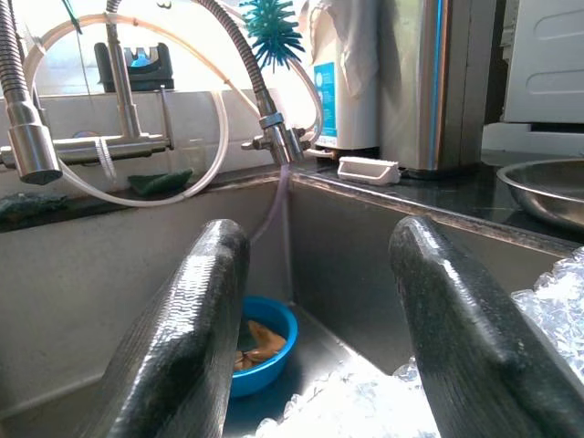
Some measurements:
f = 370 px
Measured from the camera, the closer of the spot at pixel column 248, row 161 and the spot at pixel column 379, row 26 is the spot at pixel column 379, row 26.
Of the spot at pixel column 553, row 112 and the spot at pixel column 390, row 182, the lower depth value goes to the spot at pixel column 390, row 182.
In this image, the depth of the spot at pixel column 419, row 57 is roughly 41 centimetres.
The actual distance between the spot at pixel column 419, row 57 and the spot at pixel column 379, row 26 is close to 8 centimetres.
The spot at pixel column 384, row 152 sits 48 centimetres from the camera.
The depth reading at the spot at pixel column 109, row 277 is 44 centimetres.
